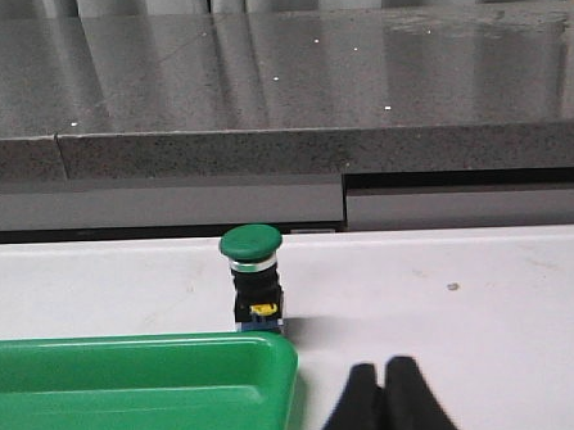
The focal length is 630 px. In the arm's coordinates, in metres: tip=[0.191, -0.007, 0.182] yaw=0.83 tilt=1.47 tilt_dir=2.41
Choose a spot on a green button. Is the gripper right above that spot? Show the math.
Green button: pixel (254, 279)
Spot straight below the gripper: below the image
Gap right in the image ≈ -0.085 m
Gap up in the image ≈ 0.247 m
Image right, in the arm's axes = (cos(yaw), sin(yaw)) = (cos(0.83), sin(0.83)) = (0.675, 0.738)
Image up, in the arm's axes = (-sin(yaw), cos(yaw)) = (-0.738, 0.675)
Move = gap right × image right + gap up × image up = -0.085 × (0.675, 0.738) + 0.247 × (-0.738, 0.675) = (-0.240, 0.104) m
Target = tip + move = (0.191, -0.007) + (-0.240, 0.104) = (-0.049, 0.097) m
Distance to move = √((-0.240)² + 0.104²) = 0.262 m
Lined up (within 0.02 m)? 0.262 ≥ 0.02, so no
